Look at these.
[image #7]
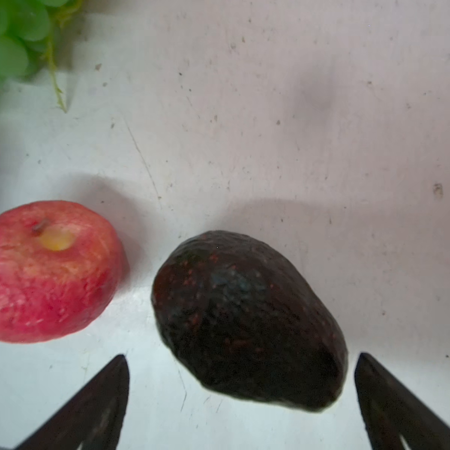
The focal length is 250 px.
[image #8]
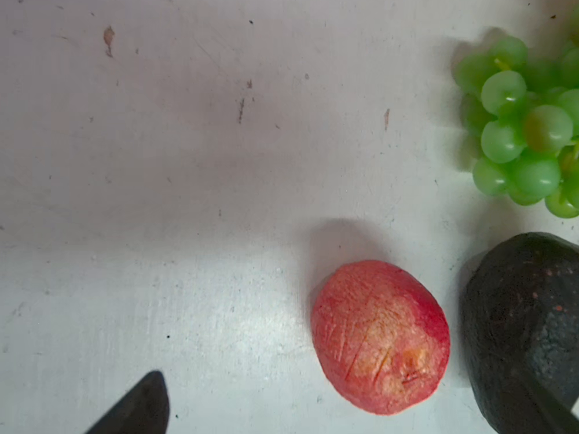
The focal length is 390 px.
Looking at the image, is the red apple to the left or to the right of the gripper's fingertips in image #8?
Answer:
Right
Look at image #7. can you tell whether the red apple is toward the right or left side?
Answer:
Left
